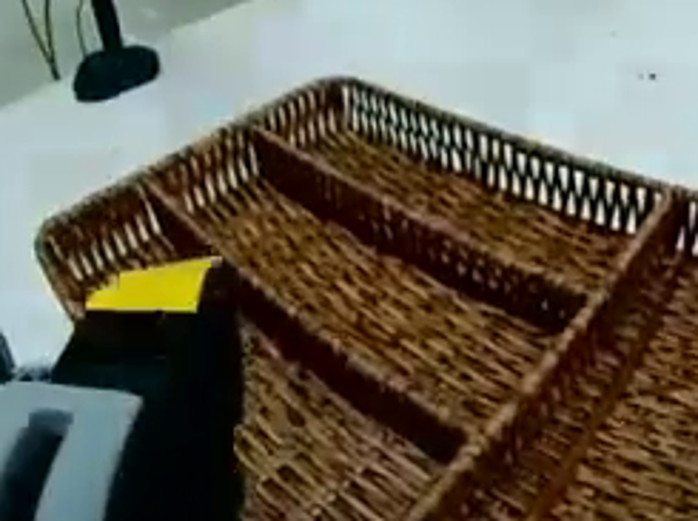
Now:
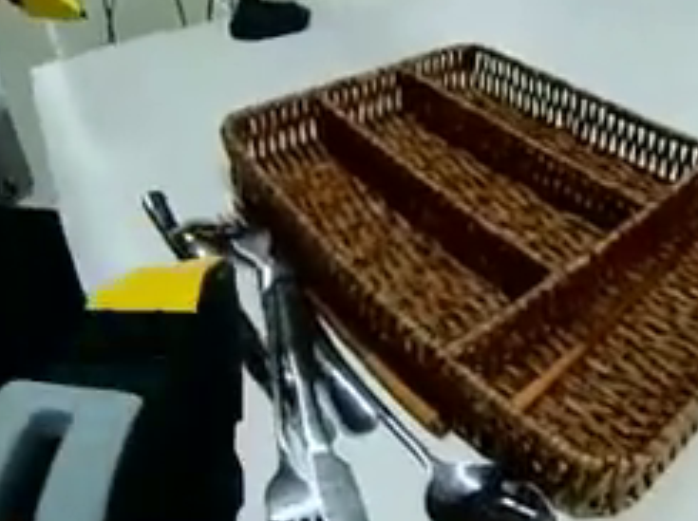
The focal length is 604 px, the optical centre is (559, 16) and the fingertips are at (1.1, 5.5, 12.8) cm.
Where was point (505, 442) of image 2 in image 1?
out of view
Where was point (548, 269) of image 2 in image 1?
[461, 426]
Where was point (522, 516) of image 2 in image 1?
out of view
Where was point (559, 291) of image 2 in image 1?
[491, 450]
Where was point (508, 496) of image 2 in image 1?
out of view
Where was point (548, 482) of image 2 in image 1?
out of view
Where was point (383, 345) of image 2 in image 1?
out of view
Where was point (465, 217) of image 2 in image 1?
[338, 355]
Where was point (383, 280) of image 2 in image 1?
[253, 440]
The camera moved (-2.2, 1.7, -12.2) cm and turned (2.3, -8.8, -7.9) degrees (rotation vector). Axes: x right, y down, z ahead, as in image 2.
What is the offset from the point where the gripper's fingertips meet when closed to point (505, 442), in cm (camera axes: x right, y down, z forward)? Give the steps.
Same point in image 1: out of view, so can't triangulate
Depth by eye ≈ 20.8 cm
Right of the camera ≈ -2.3 cm
Down from the camera ≈ 18.1 cm
Offset = (right, down, depth) - fingertips = (-2.3, 18.1, 20.8) - (1.1, 5.5, 12.8) = (-3.4, 12.6, 8.0) cm
Would closing now pinch that exact spot? no
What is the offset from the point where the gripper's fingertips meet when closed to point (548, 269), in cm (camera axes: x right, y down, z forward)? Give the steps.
Same point in image 1: (461, 426)
Lens distortion: too large to triangulate
Depth by eye ≈ 29.3 cm
Right of the camera ≈ -0.6 cm
Down from the camera ≈ 13.1 cm
Offset = (right, down, depth) - fingertips = (-0.6, 13.1, 29.3) - (1.1, 5.5, 12.8) = (-1.7, 7.6, 16.5) cm
Would closing now pinch that exact spot? no
